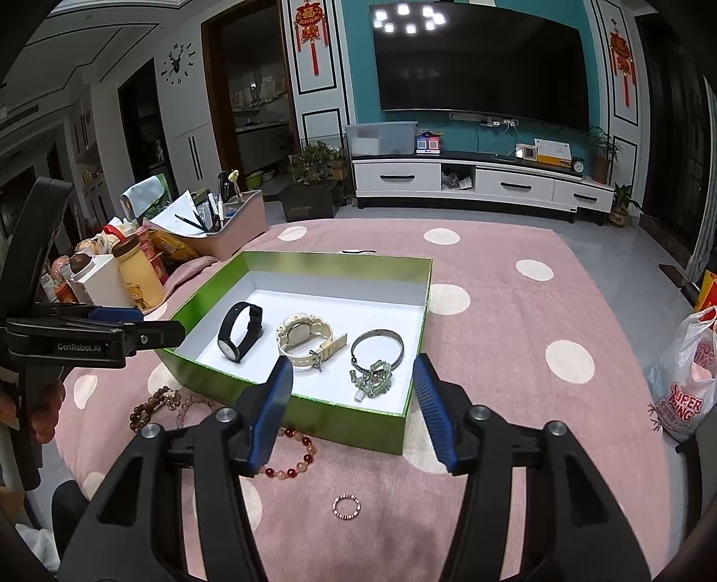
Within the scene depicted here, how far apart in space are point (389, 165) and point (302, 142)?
83.4 centimetres

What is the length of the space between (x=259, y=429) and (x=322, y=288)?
31.3cm

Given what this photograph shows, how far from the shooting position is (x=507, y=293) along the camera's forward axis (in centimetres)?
35.5

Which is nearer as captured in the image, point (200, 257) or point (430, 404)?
point (430, 404)

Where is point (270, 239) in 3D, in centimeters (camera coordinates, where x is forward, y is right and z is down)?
(58.9, -18.7, -11.5)

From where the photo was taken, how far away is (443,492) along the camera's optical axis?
0.166 meters

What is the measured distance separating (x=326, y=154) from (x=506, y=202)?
134.2 centimetres

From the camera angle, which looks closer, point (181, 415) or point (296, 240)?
point (181, 415)

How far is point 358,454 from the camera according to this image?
205 mm

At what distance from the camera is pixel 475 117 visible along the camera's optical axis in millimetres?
1589

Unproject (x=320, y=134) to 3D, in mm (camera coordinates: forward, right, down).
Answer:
(1943, -277, -1253)

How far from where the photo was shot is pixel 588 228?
1479mm

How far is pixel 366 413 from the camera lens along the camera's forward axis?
16.5 cm

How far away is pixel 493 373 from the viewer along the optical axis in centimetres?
25.3

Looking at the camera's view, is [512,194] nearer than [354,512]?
No

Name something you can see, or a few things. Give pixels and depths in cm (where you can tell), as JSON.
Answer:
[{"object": "red-and-peach bead bracelet", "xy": [293, 456]}, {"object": "black watch", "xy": [240, 330]}, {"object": "green box", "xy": [286, 405]}, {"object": "small ring", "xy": [346, 506]}, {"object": "cream watch", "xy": [304, 336], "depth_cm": 31.4}, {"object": "brown bead bracelet", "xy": [150, 407]}]

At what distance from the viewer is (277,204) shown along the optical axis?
7.791 feet

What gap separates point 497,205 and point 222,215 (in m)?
1.790
